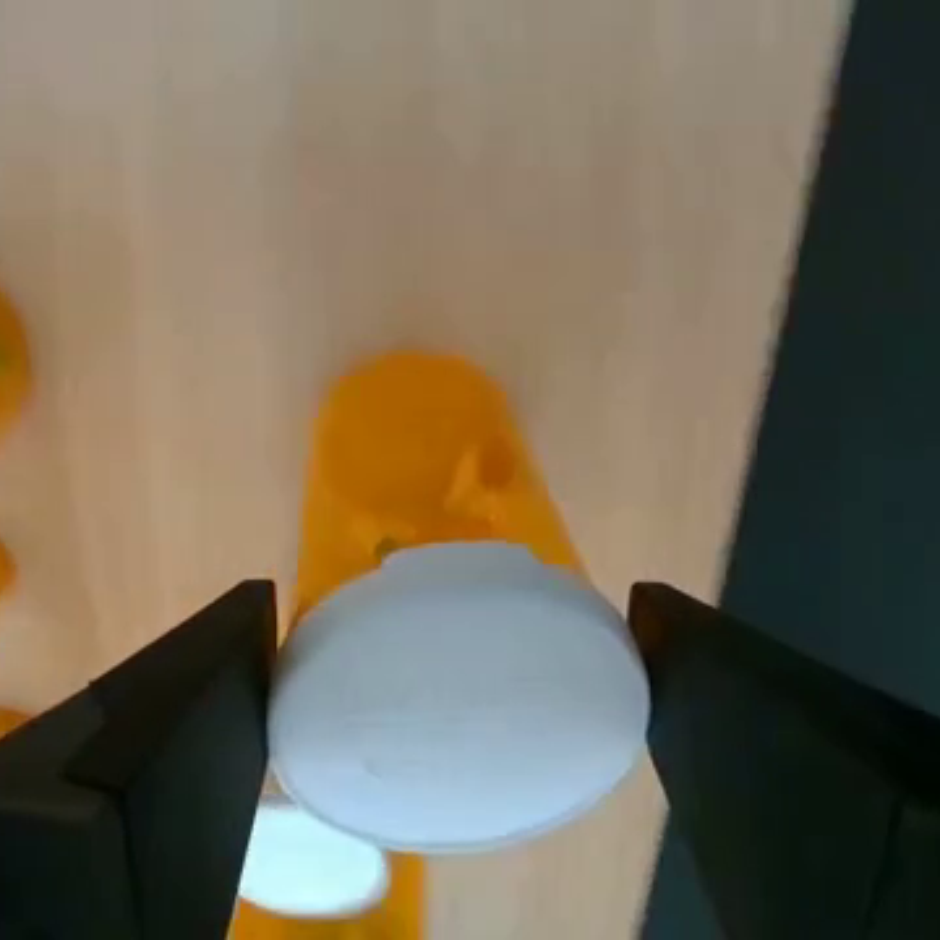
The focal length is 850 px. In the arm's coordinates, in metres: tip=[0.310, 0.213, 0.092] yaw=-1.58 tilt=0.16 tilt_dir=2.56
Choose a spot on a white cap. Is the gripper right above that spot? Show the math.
White cap: at (460, 701)
Where the gripper would land: (467, 627)
Gap right in the picture ≈ -0.001 m
Gap up in the picture ≈ 0.006 m, after correcting for the viewing angle (in raw pixels, the point is below the landing spot)
Picture right, in the arm's axes = (cos(yaw), sin(yaw)) = (cos(-1.58), sin(-1.58)) = (-0.009, -1.000)
Picture up, in the arm's axes = (-sin(yaw), cos(yaw)) = (1.000, -0.009)
Move = gap right × picture right + gap up × picture up = -0.001 × (-0.009, -1.000) + 0.006 × (1.000, -0.009) = (0.006, 0.001) m
Goal = tip + move = (0.310, 0.213) + (0.006, 0.001) = (0.316, 0.214) m
Distance to move = √(0.006² + 0.001²) = 0.006 m
Lined up (within 0.02 m)? 0.006 < 0.02, so yes
